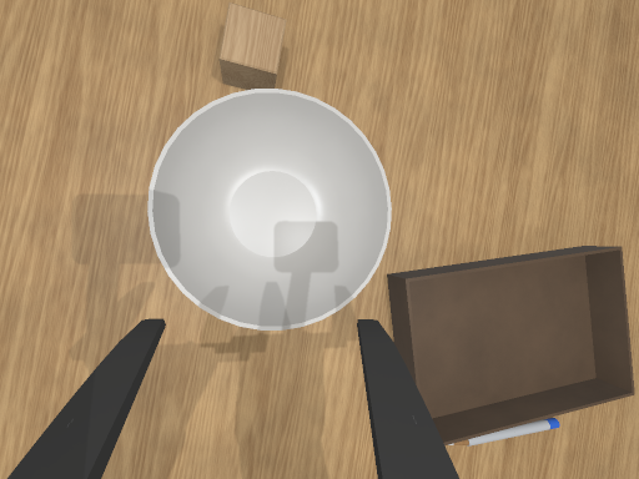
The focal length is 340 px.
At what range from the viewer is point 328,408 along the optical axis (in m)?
0.298

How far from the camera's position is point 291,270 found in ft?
0.930

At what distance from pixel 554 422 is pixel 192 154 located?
0.421 meters

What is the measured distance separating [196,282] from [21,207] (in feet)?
0.471

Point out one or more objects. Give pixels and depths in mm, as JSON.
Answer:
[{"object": "tray", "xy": [514, 337], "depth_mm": 334}, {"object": "bowl", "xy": [270, 208], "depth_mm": 283}, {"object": "cube", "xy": [251, 48], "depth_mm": 242}, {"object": "pen", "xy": [512, 432], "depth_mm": 327}]

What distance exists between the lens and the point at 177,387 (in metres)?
0.272

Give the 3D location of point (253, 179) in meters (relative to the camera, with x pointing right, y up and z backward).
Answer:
(-0.055, 0.050, -0.280)

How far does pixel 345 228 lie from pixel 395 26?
195 mm

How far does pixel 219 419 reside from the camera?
0.913ft

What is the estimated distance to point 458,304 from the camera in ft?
1.053

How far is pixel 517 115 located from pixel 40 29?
417 mm

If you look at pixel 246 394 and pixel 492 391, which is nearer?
pixel 246 394

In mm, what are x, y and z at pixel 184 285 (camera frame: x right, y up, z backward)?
(-92, -31, -228)

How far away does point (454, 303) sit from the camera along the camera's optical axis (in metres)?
0.320

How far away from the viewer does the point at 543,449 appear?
13.58 inches

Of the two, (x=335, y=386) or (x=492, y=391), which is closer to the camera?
(x=335, y=386)

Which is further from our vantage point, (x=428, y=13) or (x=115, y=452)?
(x=428, y=13)

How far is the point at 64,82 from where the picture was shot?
0.254m
